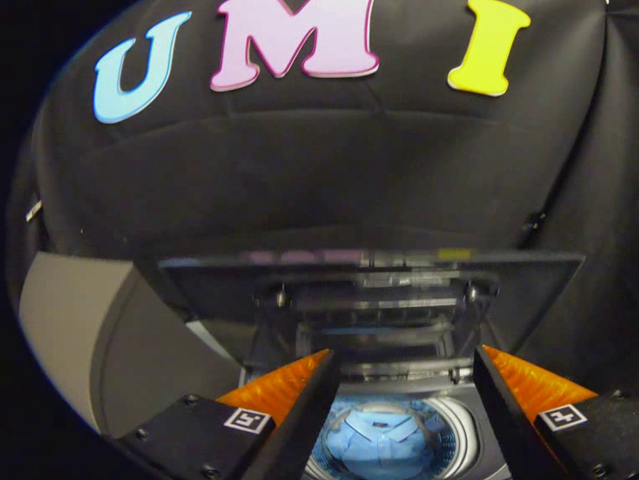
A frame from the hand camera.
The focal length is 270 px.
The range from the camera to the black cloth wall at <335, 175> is 64.9 centimeters.
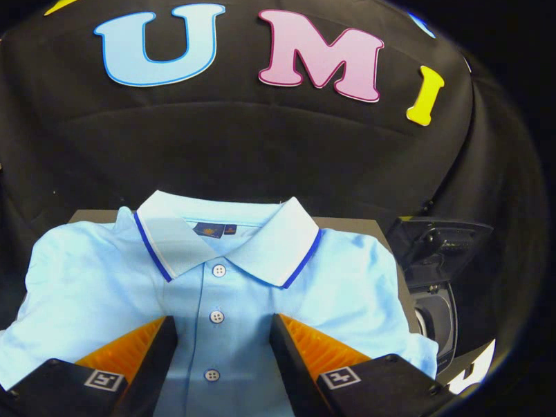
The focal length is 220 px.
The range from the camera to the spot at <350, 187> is 83.9 centimeters.
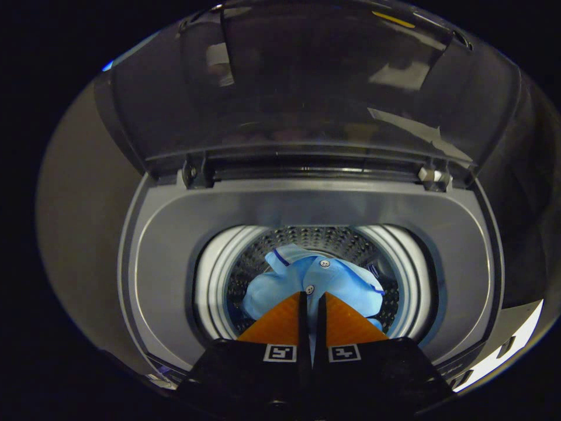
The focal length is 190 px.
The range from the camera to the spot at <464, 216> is 13.3 centimeters.
